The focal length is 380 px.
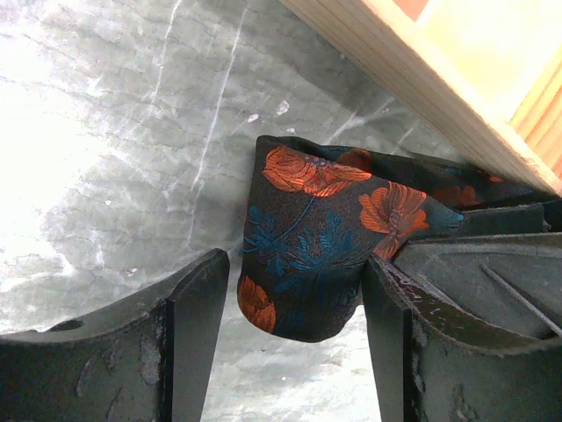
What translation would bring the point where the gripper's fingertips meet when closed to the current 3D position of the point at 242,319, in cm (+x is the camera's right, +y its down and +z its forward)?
(-2.3, 3.5, 3.8)

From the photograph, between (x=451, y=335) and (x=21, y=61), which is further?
(x=21, y=61)

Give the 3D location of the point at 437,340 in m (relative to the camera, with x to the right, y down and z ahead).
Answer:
(0.028, 0.023, 0.064)

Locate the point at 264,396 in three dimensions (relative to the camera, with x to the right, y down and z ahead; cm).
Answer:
(-0.9, 10.3, 21.1)

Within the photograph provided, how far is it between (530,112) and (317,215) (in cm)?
14.9

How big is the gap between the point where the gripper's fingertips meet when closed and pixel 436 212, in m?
0.062

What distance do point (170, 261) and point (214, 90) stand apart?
73mm

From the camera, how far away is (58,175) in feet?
0.455

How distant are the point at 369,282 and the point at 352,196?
30 millimetres

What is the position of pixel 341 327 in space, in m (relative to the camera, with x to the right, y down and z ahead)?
(0.024, 0.046, 0.147)

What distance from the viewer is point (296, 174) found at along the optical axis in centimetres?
13.0

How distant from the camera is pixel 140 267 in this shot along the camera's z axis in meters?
0.161

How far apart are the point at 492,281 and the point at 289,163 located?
9.8 centimetres

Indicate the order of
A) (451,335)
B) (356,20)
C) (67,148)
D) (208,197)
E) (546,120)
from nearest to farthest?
(451,335) → (356,20) → (67,148) → (208,197) → (546,120)

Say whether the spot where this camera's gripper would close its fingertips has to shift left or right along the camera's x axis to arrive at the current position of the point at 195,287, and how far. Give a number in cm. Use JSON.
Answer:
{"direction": "left", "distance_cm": 2.9}

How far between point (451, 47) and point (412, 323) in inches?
5.65

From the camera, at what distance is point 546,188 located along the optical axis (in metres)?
0.162

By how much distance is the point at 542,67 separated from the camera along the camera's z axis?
0.617 ft

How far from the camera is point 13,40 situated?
0.399 ft

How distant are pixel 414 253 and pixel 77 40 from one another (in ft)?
0.470

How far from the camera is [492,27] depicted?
17.2 centimetres

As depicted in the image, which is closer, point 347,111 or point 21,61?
point 21,61

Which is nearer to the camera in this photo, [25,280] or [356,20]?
[356,20]

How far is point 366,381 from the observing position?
236mm

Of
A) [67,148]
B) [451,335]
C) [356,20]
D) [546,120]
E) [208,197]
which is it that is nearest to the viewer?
[451,335]

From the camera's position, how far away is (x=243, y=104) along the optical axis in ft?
0.495

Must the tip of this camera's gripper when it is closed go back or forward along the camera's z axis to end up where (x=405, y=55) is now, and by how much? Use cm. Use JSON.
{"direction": "back", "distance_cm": 3.0}
